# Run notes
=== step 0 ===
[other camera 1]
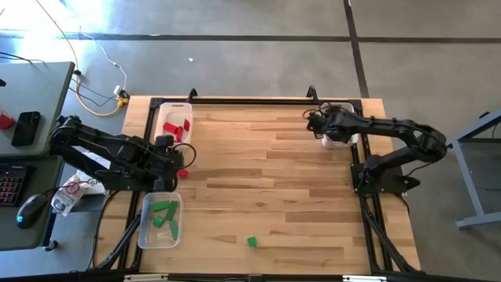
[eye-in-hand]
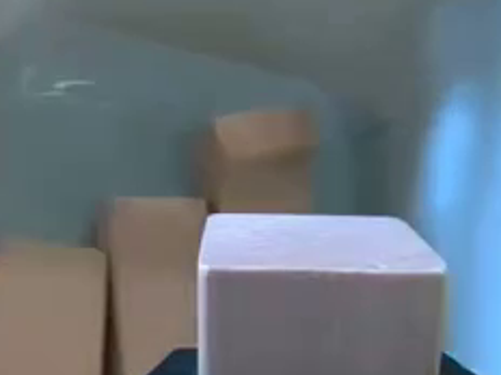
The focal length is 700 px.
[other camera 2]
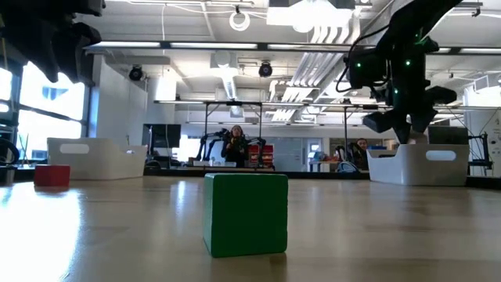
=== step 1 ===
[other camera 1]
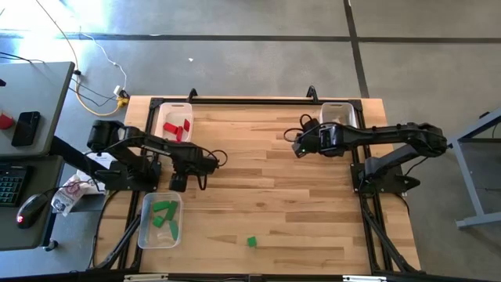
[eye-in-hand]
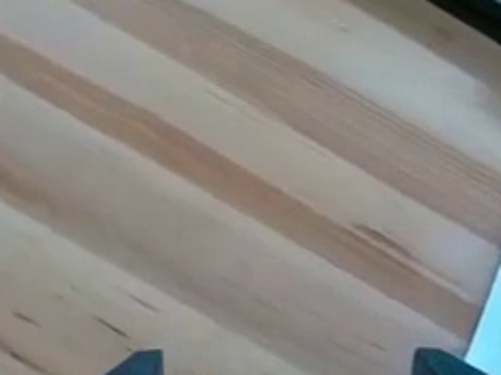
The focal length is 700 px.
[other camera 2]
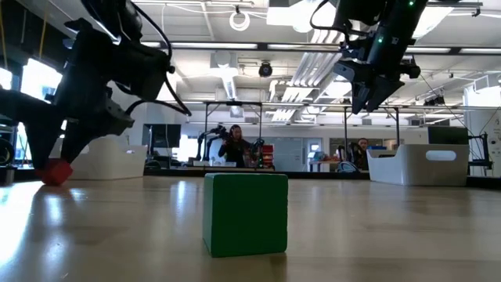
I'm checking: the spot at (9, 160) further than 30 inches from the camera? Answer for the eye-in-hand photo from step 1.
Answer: no
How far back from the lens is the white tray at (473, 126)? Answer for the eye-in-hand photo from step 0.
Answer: 8.1 inches
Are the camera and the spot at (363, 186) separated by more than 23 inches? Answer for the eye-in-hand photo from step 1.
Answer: no
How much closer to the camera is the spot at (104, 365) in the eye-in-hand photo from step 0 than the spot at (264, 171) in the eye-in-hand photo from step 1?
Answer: 4.3 inches
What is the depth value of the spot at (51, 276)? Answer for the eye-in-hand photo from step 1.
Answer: 9.9 inches
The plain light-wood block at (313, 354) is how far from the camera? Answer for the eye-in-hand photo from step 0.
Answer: 3.2 inches
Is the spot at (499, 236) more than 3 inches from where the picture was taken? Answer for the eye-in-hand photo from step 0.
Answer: yes
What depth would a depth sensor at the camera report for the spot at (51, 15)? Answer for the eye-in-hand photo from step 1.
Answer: 11.6 inches
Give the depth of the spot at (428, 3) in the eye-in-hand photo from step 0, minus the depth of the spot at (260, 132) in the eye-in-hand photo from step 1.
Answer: -3.3 inches
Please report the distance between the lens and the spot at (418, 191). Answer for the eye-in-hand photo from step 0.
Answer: 8.9 inches
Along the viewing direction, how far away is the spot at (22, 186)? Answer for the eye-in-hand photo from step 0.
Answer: 7.9 inches
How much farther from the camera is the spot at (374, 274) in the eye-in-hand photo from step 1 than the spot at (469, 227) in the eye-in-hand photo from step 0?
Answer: 3.3 inches
